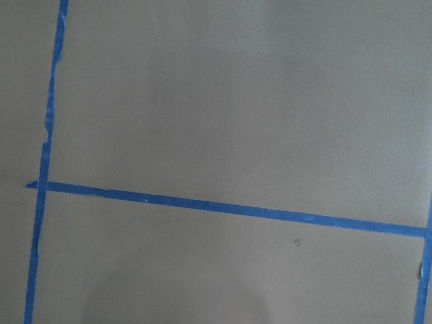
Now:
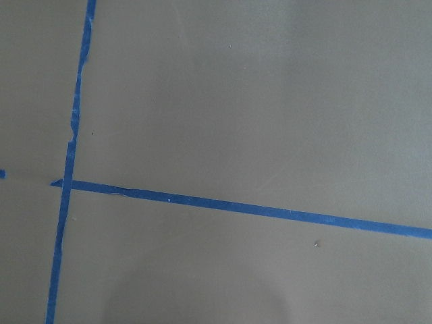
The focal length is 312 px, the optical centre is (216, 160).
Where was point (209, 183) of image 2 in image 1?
[187, 182]
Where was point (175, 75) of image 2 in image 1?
[151, 73]
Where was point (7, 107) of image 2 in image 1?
out of view
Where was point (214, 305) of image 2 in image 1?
[194, 306]
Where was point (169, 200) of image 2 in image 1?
[146, 201]
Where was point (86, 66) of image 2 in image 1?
[60, 64]
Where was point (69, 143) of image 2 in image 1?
[44, 143]
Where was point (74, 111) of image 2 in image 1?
[48, 110]
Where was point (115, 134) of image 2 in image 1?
[90, 134]
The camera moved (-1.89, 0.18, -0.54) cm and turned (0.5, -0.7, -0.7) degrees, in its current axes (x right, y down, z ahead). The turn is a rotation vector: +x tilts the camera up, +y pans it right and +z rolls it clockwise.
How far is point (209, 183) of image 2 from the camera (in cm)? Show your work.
In image 1: (187, 182)
Lens distortion: small
Corrected for the turn = (187, 182) rotated by (-0.5, 0.7, 0.7) degrees = (191, 184)
Disparity in x = 191 - 209 = -18 px
Pixels from centre = 191 - 216 = -25 px
Depth = (focal length · move right - pixels from centre · move ahead) / disparity = (312 · (-1.89) - (-25) · (-0.54)) / (-18) = (-589.68 - 13.5) / (-18) = -603.18 / (-18) = 33.5 cm
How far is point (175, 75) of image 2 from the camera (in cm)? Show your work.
In image 1: (151, 73)
Lens distortion: small
Corrected for the turn = (151, 73) rotated by (-0.5, 0.7, 0.7) degrees = (156, 75)
Disparity in x = 156 - 175 = -19 px
Pixels from centre = 156 - 216 = -60 px
Depth = (focal length · move right - pixels from centre · move ahead) / disparity = (312 · (-1.89) - (-60) · (-0.54)) / (-19) = (-589.68 - 32.4) / (-19) = -622.08 / (-19) = 32.7 cm
